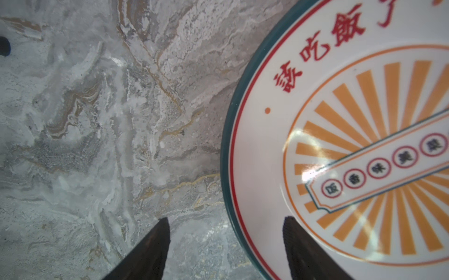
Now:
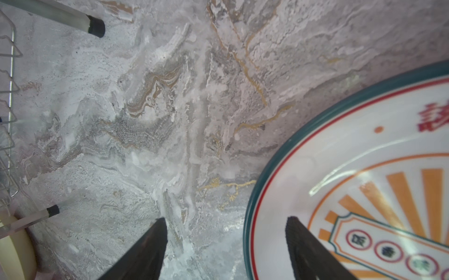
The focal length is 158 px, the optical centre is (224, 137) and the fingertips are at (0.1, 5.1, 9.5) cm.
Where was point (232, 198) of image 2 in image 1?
[167, 203]
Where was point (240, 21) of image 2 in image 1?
[149, 40]
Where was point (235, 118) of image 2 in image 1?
[158, 127]
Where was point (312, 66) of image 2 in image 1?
[211, 77]
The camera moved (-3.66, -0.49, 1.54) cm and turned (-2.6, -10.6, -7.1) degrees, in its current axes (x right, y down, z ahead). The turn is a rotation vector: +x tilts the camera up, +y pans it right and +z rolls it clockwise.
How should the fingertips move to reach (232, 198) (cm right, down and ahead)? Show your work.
In image 1: (167, 203)
Lens distortion: small
Corrected for the turn = (167, 203) rotated by (2.6, 10.6, 7.1) degrees = (192, 186)
Disparity in x = 192 - 232 = -40 px
Pixels from centre = 192 - 224 = -32 px
Depth = (focal length * move right - pixels from centre * move ahead) / disparity = (158 * (-3.66) - (-32) * 1.54) / (-40) = (-578.28 - (-49.28)) / (-40) = -529 / (-40) = 13.2 cm
Right of the camera: about 0.7 cm
Down from the camera: about 4.8 cm
From the fingertips = (right, down, depth) - fingertips = (0.7, 4.8, 13.2) - (0.1, 5.1, 9.5) = (0.6, -0.3, 3.7) cm
Would closing now pinch that exact spot? no
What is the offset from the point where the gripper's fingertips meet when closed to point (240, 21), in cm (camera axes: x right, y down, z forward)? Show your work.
In image 1: (149, 40)
Lens distortion: small
Corrected for the turn = (149, 40) rotated by (2.6, 10.6, 7.1) degrees = (193, 30)
Disparity in x = 193 - 240 = -47 px
Pixels from centre = 193 - 224 = -31 px
Depth = (focal length * move right - pixels from centre * move ahead) / disparity = (158 * (-3.66) - (-31) * 1.54) / (-47) = (-578.28 - (-47.74)) / (-47) = -530.54 / (-47) = 11.3 cm
Right of the camera: about 1.2 cm
Down from the camera: about -7.8 cm
From the fingertips = (right, down, depth) - fingertips = (1.2, -7.8, 11.3) - (0.1, 5.1, 9.5) = (1.1, -12.9, 1.8) cm
Would closing now pinch that exact spot? no
